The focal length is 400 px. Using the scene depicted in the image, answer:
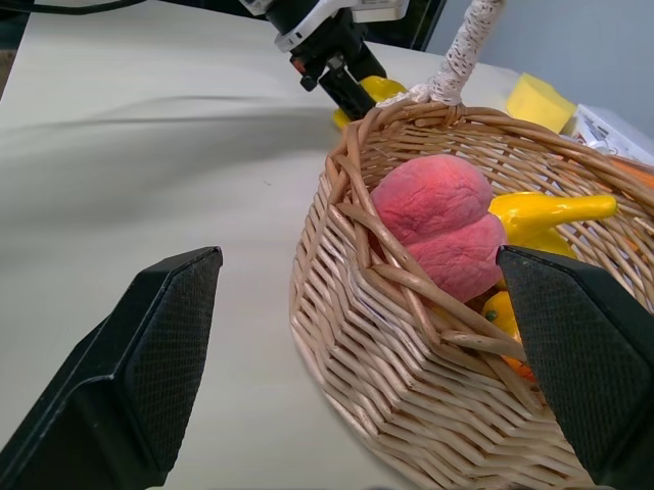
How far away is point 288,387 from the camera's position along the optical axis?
7.62 inches

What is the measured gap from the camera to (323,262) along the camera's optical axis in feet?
0.593

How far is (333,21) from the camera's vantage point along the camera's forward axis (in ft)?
1.007

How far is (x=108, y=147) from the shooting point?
0.949ft

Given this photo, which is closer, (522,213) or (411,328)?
(411,328)

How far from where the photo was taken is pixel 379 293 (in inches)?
5.59

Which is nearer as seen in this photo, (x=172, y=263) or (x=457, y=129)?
(x=172, y=263)

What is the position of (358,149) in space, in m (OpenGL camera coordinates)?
(0.017, 0.044, -0.189)

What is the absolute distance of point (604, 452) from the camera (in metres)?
0.066

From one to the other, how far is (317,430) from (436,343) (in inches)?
3.32

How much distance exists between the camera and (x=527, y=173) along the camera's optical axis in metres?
0.264

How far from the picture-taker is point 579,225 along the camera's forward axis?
0.809ft

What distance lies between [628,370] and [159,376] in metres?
0.074

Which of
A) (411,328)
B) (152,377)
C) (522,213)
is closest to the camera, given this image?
(152,377)

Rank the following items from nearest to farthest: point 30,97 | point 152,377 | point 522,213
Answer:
point 152,377 < point 522,213 < point 30,97

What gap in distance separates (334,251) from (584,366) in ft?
0.349

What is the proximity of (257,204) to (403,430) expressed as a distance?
18.0cm

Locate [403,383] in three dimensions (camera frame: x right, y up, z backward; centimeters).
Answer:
(3.0, -5.2, -14.9)

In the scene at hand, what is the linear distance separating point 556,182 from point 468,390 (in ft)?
0.594

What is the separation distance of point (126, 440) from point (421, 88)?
0.783 ft

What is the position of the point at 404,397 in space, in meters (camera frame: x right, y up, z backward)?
(0.031, -0.057, -0.150)

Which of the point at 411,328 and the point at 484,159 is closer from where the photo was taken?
the point at 411,328

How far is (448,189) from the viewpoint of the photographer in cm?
16.4
